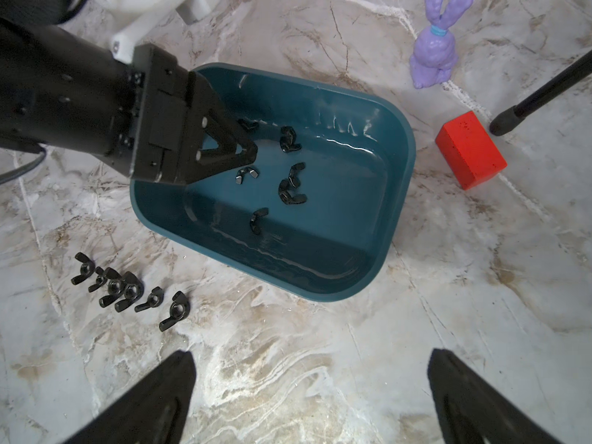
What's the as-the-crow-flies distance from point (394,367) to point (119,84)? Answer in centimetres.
Just about 27.3 cm.
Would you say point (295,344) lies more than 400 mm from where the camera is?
No
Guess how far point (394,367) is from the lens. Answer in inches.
Roughly 8.5 in.
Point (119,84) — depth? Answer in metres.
About 0.137 m.
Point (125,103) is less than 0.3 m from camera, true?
Yes
